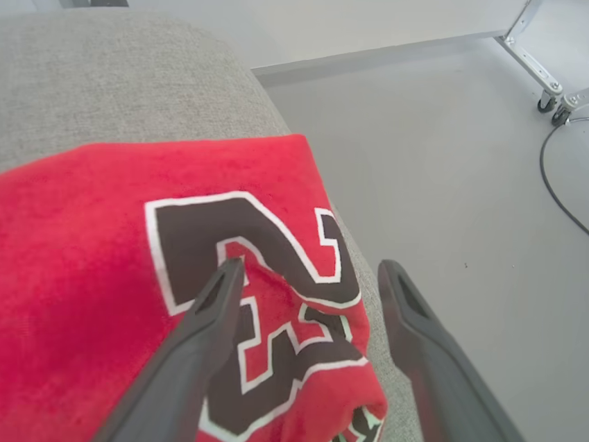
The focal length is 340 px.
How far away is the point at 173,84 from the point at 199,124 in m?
0.042

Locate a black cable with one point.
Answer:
(587,230)

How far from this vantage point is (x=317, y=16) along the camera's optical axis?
55.9 cm

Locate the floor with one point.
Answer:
(451,169)

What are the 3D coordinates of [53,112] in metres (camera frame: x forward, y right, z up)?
(0.204, -0.140, 0.063)

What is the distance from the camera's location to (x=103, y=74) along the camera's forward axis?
23.3 centimetres

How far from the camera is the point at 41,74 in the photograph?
0.732 ft

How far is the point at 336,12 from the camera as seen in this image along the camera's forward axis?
0.573m

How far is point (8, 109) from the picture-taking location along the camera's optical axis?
0.655 feet

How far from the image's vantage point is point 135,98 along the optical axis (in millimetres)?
222

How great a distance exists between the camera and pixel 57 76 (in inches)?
8.83

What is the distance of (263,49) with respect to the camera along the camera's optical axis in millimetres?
562

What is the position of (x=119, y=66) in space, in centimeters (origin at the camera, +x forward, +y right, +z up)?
(24.0, -11.9, 10.5)
